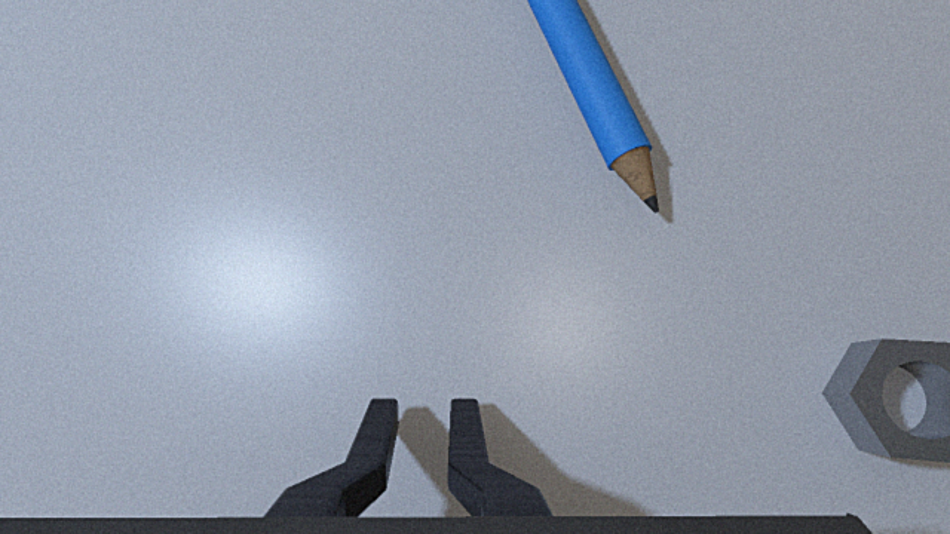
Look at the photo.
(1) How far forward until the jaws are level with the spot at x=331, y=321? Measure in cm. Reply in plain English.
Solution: The approach-axis offset between the TCP and the spot at x=331, y=321 is 2.3 cm.
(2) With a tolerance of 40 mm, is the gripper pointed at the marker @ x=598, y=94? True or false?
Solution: false
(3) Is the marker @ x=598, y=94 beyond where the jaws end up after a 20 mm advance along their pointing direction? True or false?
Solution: true
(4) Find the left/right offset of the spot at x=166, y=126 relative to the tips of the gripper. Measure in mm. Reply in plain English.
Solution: The horizontal offset in the image from the tool tip to the spot at x=166, y=126 is 89 mm to the left.
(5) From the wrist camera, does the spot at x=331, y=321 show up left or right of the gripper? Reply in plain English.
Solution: The spot at x=331, y=321 lies to the gripper's left.
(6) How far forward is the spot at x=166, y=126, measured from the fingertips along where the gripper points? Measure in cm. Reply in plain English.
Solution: The forward offset of the spot at x=166, y=126 from the gripper's fingertips along the gripper's pointing direction is 6.9 cm.
